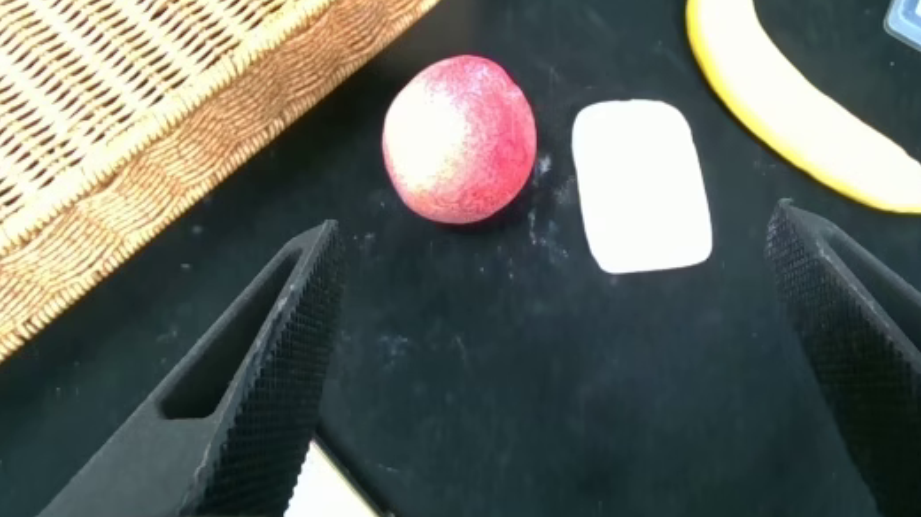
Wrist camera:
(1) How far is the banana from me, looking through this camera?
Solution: 289 mm
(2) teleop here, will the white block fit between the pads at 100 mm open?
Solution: yes
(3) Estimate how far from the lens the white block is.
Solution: 285 mm
